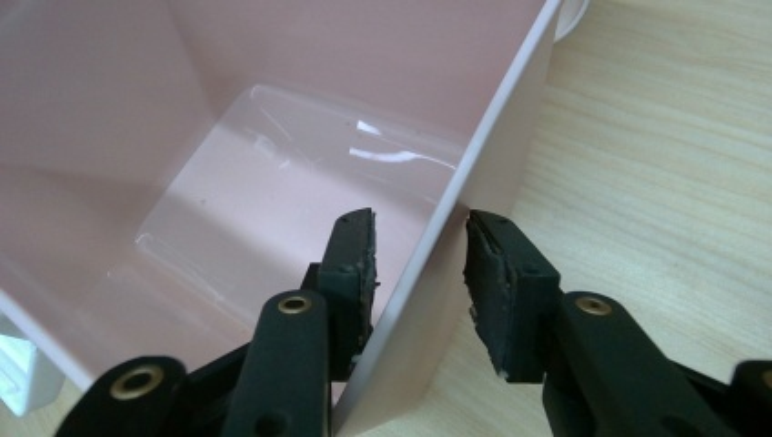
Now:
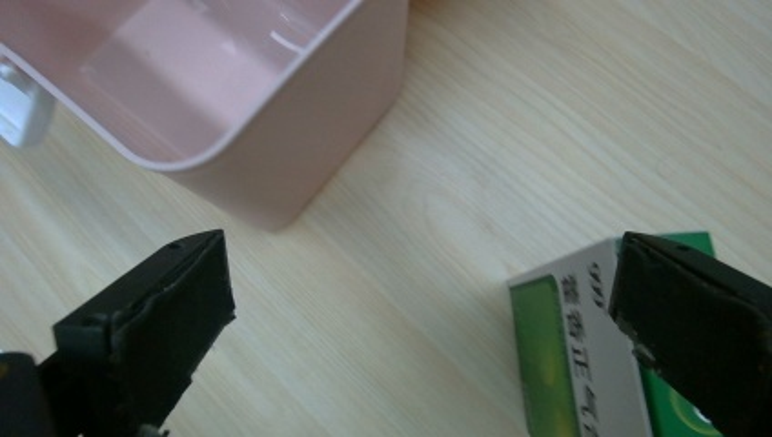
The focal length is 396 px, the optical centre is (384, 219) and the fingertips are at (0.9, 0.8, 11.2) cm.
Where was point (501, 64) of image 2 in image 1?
[642, 107]
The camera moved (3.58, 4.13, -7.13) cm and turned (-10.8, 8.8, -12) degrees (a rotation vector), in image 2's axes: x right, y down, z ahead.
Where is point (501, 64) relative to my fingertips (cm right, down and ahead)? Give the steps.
In image 1: (642, 107)
Lens distortion: small
Corrected for the turn = (642, 107) rotated by (10.8, -8.8, 12) degrees = (599, 86)
Shift in x = 599 - 501 = 98 px
Pixels from centre = 599 - 384 = 215 px
Depth = (focal length · move right - pixels from centre · move ahead) / shift = (396 · 3.58 - 215 · (-7.13)) / 98 = (1417.68 - (-1532.95)) / 98 = 2950.63 / 98 = 30.1 cm
Right of the camera = (x - centre x) · depth / focal length = (501 - 384) · 30.1 / 396 = 8.9 cm
Down from the camera = (y - centre y) · depth / focal length = (64 - 219) · 30.1 / 396 = -11.8 cm
From the fingertips = (right, down, depth) - fingertips = (8.9, -11.8, 30.1) - (0.9, 0.8, 11.2) = (8.0, -12.6, 18.9) cm
Between the fingers? no
